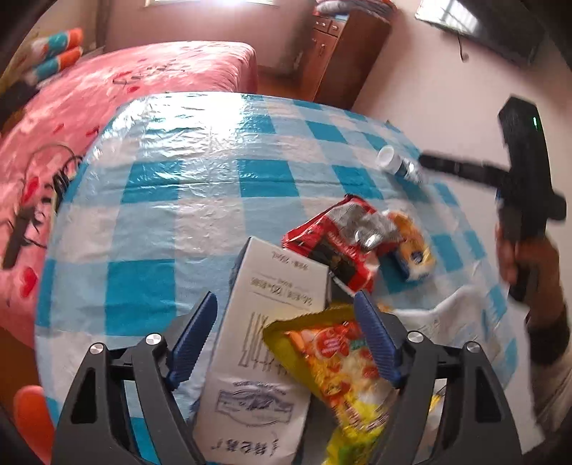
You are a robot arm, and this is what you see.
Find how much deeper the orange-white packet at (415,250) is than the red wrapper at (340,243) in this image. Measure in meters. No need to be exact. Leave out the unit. 0.04
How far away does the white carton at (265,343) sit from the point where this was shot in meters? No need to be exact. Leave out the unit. 0.10
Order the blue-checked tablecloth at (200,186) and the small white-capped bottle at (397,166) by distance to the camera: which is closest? blue-checked tablecloth
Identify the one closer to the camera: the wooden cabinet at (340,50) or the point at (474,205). point at (474,205)
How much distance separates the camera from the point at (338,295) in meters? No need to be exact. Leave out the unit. 0.14
